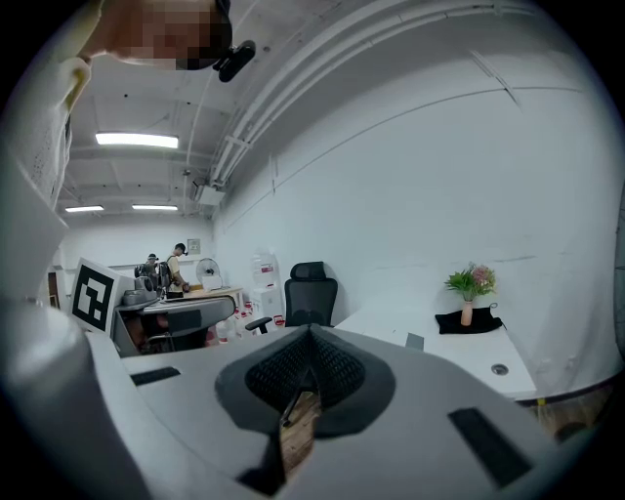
- the surface at (361, 169) or the surface at (217, 220) in front: the surface at (361, 169)
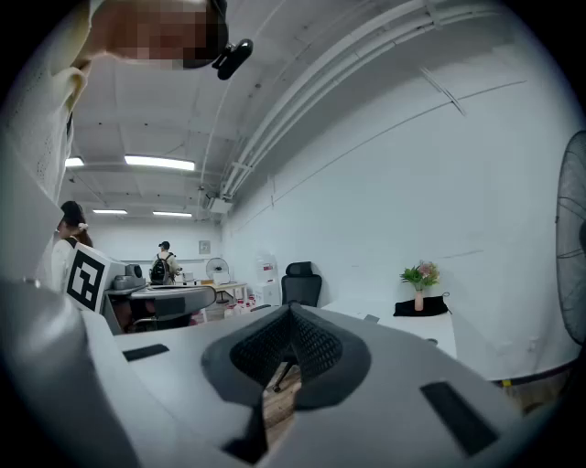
- the surface at (402, 172) or the surface at (216, 198) in front: the surface at (402, 172)
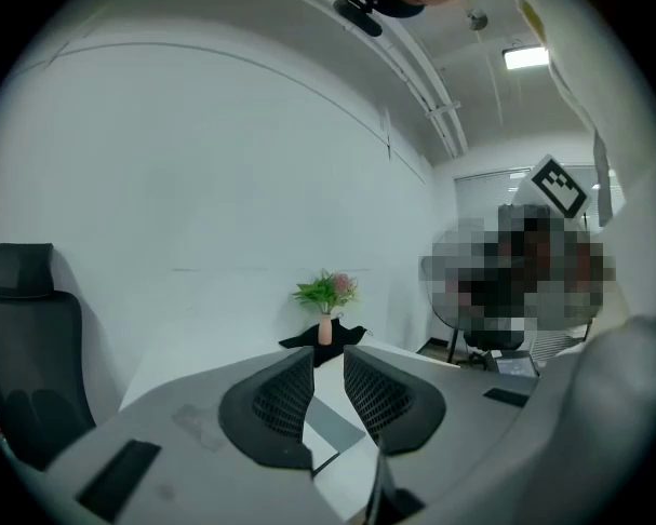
- the surface at (359, 134) or the surface at (174, 298) in front: the surface at (174, 298)
